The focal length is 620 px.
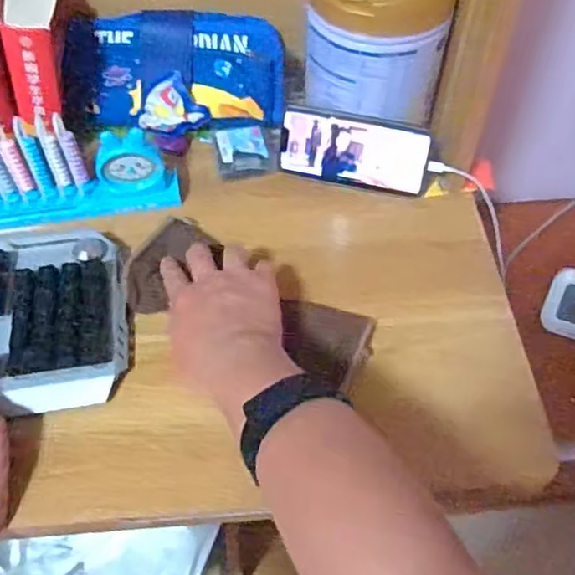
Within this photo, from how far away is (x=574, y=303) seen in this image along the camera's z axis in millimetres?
806

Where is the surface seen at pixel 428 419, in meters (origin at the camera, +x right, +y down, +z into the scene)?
(0.117, 0.109, 0.515)

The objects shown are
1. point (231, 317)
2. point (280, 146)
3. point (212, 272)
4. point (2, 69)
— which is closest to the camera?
point (231, 317)

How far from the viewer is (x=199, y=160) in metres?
0.628

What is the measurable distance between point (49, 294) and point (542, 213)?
2.380 feet

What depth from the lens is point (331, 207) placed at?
1.983ft

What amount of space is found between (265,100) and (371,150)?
4.76 inches

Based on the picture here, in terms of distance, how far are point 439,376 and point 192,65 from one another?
1.258 feet

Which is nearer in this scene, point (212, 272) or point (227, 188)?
point (212, 272)

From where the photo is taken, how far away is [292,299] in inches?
21.75

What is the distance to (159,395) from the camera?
50.9 cm

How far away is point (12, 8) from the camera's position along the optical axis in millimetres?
543

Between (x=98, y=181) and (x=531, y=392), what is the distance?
43.0 centimetres

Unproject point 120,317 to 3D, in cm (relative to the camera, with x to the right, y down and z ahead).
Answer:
(-13.9, 2.5, 52.0)

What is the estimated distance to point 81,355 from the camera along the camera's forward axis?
497 mm

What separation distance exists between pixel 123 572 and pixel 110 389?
45.7 cm

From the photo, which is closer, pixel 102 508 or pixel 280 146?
pixel 102 508

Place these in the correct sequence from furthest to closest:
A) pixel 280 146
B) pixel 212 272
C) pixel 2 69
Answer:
pixel 280 146, pixel 2 69, pixel 212 272

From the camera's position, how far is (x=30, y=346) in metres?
0.491

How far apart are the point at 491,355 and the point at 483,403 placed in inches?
1.57

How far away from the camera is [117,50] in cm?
62.7

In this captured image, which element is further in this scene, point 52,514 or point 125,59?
point 125,59

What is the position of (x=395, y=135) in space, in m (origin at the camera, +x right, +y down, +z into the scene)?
(0.102, -0.144, 0.588)
